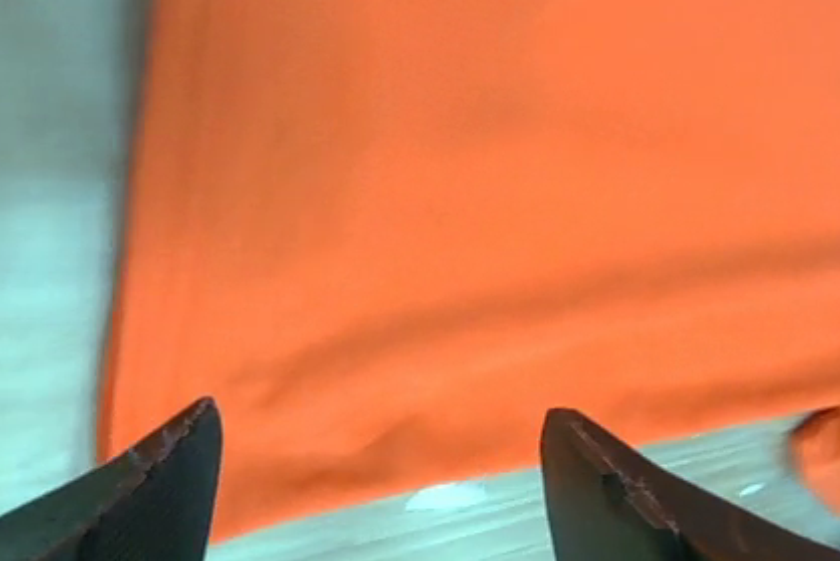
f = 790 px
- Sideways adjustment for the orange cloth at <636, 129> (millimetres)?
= right 79
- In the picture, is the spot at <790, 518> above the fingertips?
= no
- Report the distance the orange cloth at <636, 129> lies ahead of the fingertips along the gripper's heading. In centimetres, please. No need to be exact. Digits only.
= 13
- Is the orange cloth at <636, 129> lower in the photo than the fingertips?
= no
